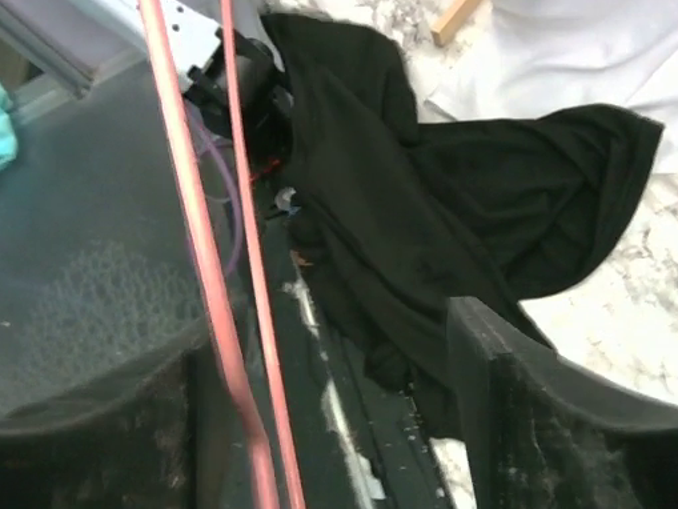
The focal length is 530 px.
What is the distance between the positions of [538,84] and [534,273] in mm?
210

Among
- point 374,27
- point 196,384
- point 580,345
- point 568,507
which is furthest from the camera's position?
point 374,27

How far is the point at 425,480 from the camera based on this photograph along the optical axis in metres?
0.431

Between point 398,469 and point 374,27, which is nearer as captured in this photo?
point 398,469

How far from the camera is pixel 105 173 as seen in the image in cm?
70.4

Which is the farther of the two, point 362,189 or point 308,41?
point 308,41

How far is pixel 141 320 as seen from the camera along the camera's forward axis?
59.4 centimetres

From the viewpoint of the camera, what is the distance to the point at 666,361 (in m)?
0.398

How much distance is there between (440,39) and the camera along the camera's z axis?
0.579m

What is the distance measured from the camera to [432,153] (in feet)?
1.655

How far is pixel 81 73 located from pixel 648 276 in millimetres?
785

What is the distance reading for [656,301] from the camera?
16.35 inches

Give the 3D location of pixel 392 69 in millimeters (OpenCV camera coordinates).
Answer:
(57, -195, 547)

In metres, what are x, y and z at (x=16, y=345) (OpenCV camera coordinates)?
(-0.383, 0.108, 0.647)

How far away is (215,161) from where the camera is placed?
2.088 ft

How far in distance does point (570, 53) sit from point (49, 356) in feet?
2.186

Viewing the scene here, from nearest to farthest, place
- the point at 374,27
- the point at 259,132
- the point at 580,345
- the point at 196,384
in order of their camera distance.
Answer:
1. the point at 196,384
2. the point at 580,345
3. the point at 259,132
4. the point at 374,27

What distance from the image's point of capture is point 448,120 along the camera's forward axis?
1.801 feet

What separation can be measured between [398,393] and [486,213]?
6.93 inches

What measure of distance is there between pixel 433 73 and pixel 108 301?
454 mm

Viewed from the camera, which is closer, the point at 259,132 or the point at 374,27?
the point at 259,132

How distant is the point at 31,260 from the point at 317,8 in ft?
1.618

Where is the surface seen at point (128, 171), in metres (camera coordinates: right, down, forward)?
(-0.271, -0.108, 0.691)
